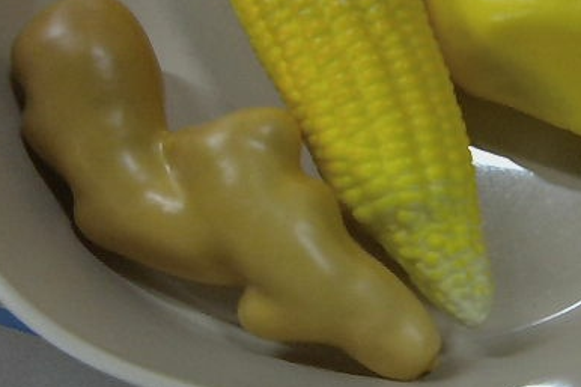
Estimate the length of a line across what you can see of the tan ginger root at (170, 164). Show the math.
True span ≈ 13.0 cm
Opposite edges: (12, 60), (439, 341)
Span in the image = sqrt((439 - 12)^2 + (341 - 60)^2) = 511 px
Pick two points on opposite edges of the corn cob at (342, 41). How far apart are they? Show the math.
True span ≈ 4.5 cm
Opposite edges: (272, 77), (422, 2)
Span in the image = sqrt((422 - 272)^2 + (77 - 2)^2) = 168 px
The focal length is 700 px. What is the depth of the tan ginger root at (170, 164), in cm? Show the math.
Distance = focal length * true span / span in the image = 700 * 13.0 / 511 = 17.8 cm
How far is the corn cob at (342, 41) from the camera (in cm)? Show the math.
Distance = focal length * true span / span in the image = 700 * 4.5 / 168 = 18.8 cm
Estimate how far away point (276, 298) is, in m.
0.161
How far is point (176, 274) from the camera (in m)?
0.173
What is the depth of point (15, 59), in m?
0.184
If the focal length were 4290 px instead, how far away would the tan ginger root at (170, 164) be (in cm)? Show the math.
Distance = focal length * true span / span in the image = 4290 * 13.0 / 511 = 109.1 cm
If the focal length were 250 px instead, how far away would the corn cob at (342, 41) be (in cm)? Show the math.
Distance = focal length * true span / span in the image = 250 * 4.5 / 168 = 6.7 cm
